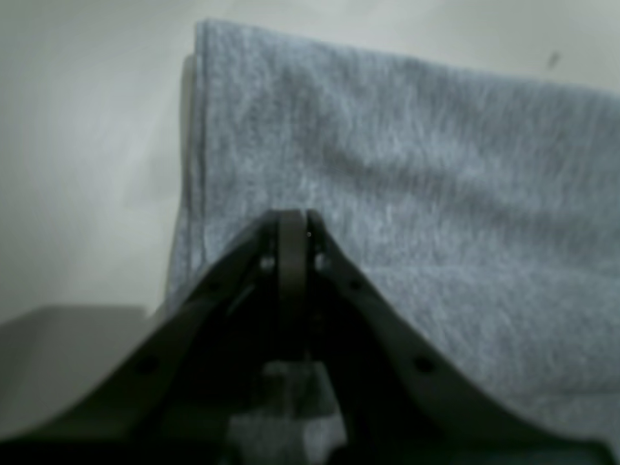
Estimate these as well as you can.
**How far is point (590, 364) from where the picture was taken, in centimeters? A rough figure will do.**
~14 cm.

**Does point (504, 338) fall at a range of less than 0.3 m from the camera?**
Yes.

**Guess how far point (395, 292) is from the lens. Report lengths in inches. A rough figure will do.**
~5 in.

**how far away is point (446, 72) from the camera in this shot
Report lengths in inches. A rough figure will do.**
~5 in.

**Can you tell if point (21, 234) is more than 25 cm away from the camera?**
No.

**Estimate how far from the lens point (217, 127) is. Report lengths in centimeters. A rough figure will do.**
~11 cm.

